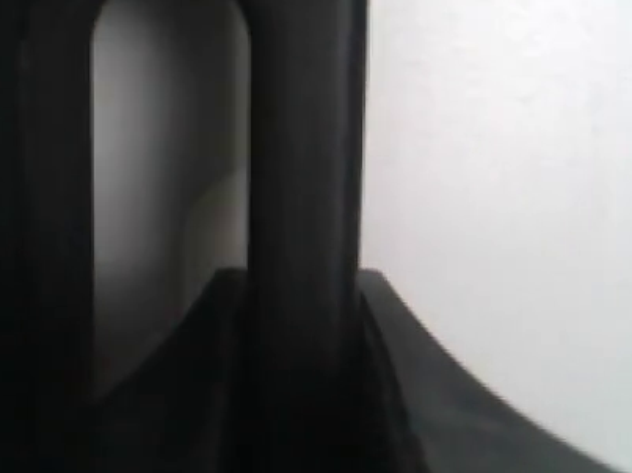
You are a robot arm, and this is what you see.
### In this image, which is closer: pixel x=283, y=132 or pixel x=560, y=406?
pixel x=283, y=132

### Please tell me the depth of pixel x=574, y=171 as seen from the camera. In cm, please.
14.5 centimetres

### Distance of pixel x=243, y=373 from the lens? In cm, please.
9.5 centimetres

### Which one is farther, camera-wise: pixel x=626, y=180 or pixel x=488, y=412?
pixel x=626, y=180

